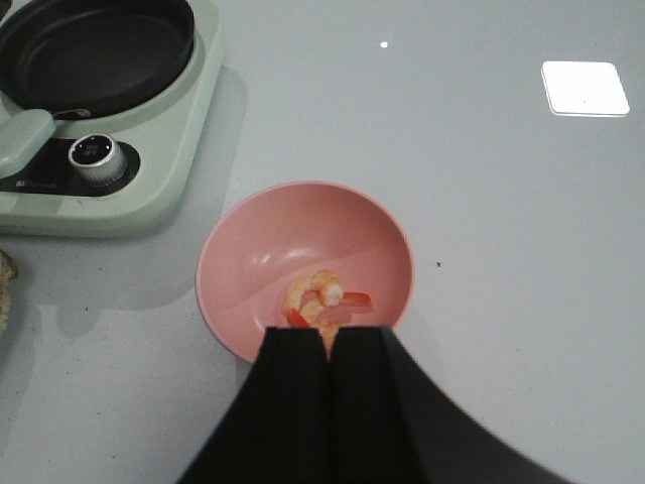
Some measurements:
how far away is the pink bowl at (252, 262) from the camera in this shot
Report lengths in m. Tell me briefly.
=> Relative to the camera, the pink bowl at (252, 262) sits at a depth of 0.339 m.
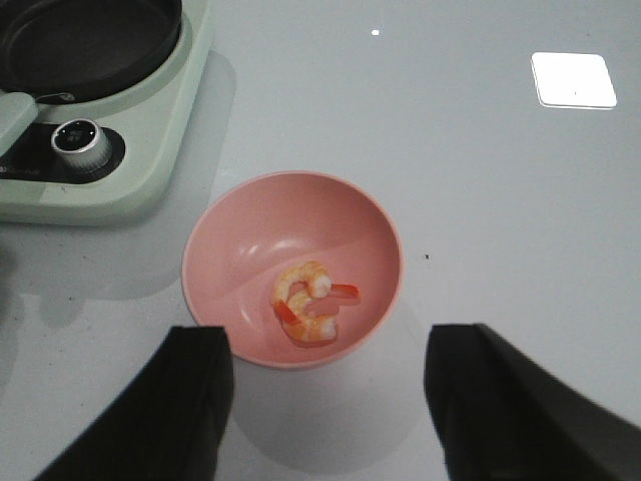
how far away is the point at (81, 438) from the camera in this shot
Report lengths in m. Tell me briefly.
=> Relative to the camera, the point at (81, 438) sits at a depth of 0.072 m.
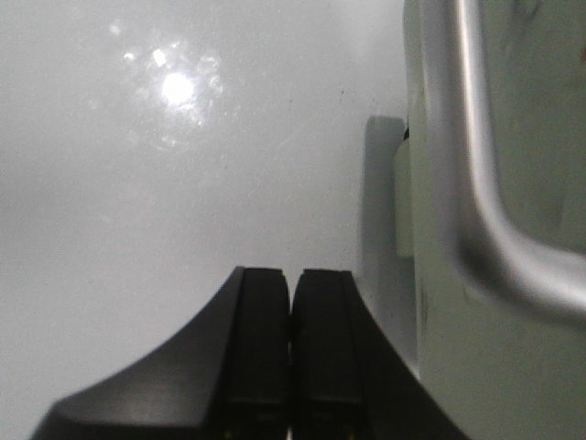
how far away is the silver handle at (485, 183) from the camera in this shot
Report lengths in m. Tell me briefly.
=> Relative to the camera, the silver handle at (485, 183) sits at a depth of 0.128 m.
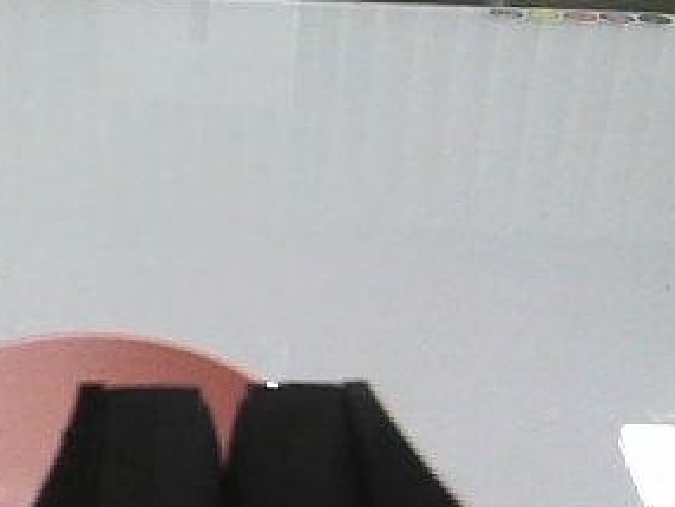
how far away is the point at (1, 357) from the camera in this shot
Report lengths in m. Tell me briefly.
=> Relative to the camera, the point at (1, 357) sits at a depth of 0.347 m.
